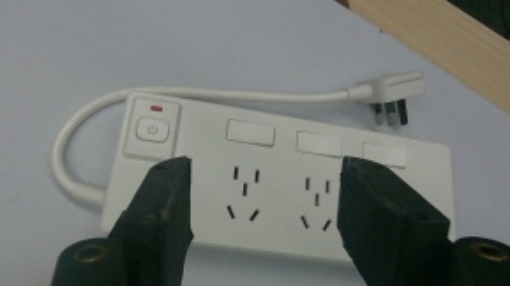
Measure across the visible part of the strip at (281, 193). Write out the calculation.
Physical size ≈ 8.3 cm
Opposite edges: (272, 253), (293, 118)
Size in pixels = sqrt((293 - 272)^2 + (253 - 118)^2) = 137 px
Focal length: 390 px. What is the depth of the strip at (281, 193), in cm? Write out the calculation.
Distance = focal length * physical size / size in pixels = 390 * 8.3 / 137 = 23.6 cm
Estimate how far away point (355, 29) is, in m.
0.298
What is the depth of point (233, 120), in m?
0.233
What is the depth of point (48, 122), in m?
0.240
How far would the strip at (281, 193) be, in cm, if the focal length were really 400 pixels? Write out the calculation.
Distance = focal length * physical size / size in pixels = 400 * 8.3 / 137 = 24.2 cm
